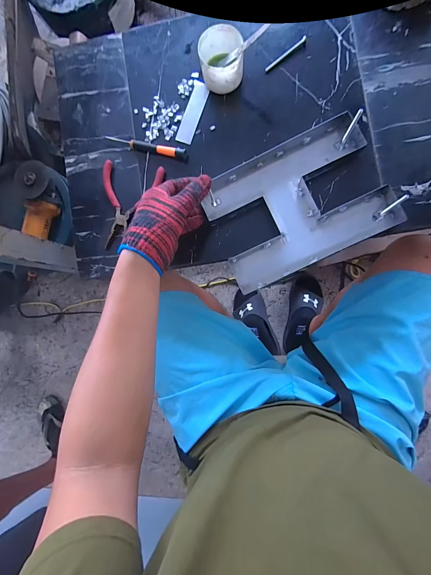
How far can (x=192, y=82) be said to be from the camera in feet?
1.487

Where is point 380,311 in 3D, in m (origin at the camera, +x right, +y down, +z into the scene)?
(0.280, 0.041, 0.468)

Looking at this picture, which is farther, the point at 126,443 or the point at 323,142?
the point at 323,142

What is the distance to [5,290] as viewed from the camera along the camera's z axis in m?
1.085

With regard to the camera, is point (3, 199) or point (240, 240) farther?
point (3, 199)

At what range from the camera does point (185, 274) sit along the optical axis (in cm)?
105.1

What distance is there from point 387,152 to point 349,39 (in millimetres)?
190

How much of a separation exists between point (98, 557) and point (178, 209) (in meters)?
0.333

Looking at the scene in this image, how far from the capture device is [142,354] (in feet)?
1.068

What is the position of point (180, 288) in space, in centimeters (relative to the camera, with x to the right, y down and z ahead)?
(-7.4, 0.1, 58.7)

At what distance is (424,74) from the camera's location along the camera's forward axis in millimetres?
412

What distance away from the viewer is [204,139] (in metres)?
0.450

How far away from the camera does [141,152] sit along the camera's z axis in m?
0.459

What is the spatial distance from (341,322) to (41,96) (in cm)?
95.8

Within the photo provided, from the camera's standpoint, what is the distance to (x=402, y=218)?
388 mm

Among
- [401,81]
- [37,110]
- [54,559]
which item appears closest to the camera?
[54,559]

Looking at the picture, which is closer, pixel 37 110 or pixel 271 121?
pixel 271 121

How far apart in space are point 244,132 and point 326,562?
51.4cm

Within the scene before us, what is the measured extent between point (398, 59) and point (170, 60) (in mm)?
355

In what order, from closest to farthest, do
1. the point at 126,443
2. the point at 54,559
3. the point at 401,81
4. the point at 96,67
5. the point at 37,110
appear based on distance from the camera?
the point at 54,559 < the point at 126,443 < the point at 401,81 < the point at 96,67 < the point at 37,110

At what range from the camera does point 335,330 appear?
51.0 centimetres

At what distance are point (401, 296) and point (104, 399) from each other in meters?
0.462

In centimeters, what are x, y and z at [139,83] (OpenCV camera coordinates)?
(-12.8, -34.4, 46.5)
